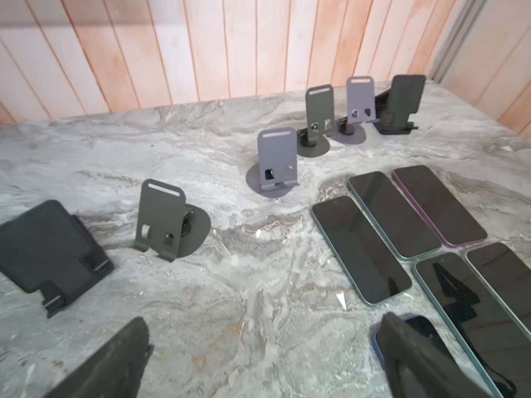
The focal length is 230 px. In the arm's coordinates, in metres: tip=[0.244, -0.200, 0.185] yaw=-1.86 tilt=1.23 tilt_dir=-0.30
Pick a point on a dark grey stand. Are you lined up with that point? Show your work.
Dark grey stand: at (173, 224)
Where the gripper would land, going straight down: (258, 387)
Offset right in the image ≈ -0.103 m
Offset up in the image ≈ 0.139 m
Image right, in the arm's axes = (cos(yaw), sin(yaw)) = (cos(-1.86), sin(-1.86)) = (-0.285, -0.958)
Image up, in the arm's axes = (-sin(yaw), cos(yaw)) = (0.958, -0.285)
Move = offset right × image right + offset up × image up = -0.103 × (-0.285, -0.958) + 0.139 × (0.958, -0.285) = (0.163, 0.059) m
New position = tip + move = (0.244, -0.200) + (0.163, 0.059) = (0.407, -0.141) m
Distance to move = √(0.163² + 0.059²) = 0.173 m
Lined up (within 0.02 m)? 0.173 ≥ 0.02, so no
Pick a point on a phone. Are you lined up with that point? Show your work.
Phone: at (378, 276)
Where the gripper would land, going straight down: (258, 387)
Offset right in the image ≈ 0.149 m
Offset up in the image ≈ 0.103 m
Image right, in the arm's axes = (cos(yaw), sin(yaw)) = (cos(-1.86), sin(-1.86)) = (-0.285, -0.958)
Image up, in the arm's axes = (-sin(yaw), cos(yaw)) = (0.958, -0.285)
Move = offset right × image right + offset up × image up = 0.149 × (-0.285, -0.958) + 0.103 × (0.958, -0.285) = (0.056, -0.172) m
New position = tip + move = (0.244, -0.200) + (0.056, -0.172) = (0.300, -0.372) m
Distance to move = √(0.056² + (-0.172)²) = 0.181 m
Lined up (within 0.02 m)? 0.181 ≥ 0.02, so no
